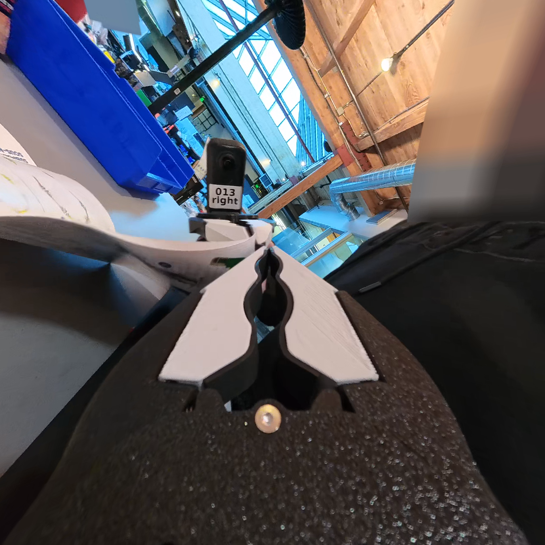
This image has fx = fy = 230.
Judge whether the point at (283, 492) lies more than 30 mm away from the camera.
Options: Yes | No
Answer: Yes
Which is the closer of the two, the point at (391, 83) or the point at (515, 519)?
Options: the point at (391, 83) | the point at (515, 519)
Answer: the point at (515, 519)
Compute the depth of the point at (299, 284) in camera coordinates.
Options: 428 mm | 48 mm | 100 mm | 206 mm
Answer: 100 mm
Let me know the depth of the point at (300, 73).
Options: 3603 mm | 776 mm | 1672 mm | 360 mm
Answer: 3603 mm
